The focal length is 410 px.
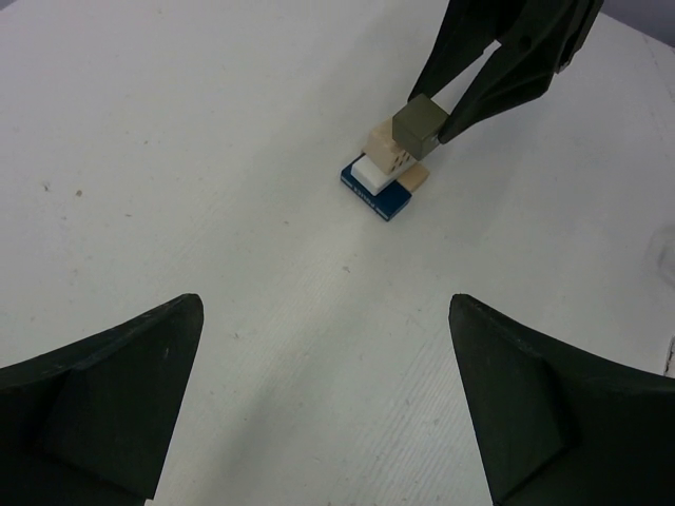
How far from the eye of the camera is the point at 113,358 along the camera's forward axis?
9.2 cm

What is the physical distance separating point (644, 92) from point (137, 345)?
590 millimetres

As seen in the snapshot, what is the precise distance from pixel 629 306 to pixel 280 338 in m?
0.31

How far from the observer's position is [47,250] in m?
0.32

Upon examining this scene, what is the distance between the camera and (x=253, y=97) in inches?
15.98

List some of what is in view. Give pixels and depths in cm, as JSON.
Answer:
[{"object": "wood block tower", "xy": [385, 174], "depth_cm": 35.0}]

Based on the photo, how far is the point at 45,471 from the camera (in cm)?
7.3

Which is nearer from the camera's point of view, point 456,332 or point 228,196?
point 456,332

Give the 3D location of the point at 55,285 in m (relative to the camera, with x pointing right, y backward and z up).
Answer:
(-0.223, -0.314, -0.022)

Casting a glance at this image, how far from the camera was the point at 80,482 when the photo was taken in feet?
0.27

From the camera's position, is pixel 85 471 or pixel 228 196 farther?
pixel 228 196

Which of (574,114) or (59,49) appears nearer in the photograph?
(59,49)

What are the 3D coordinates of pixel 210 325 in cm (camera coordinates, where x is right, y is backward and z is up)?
(-10.3, -31.6, -5.3)

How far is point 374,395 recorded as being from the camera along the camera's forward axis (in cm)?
31.1

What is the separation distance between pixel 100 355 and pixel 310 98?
373mm

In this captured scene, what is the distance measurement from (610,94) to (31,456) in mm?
581

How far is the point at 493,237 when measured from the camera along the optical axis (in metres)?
0.38

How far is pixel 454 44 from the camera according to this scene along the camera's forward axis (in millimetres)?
283
